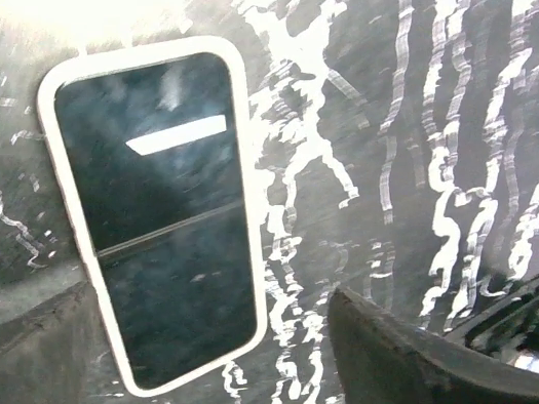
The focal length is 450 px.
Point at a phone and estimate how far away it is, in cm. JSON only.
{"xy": [144, 105], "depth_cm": 16.1}
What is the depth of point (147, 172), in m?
0.17
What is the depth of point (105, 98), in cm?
15.4
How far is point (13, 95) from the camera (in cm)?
14.6
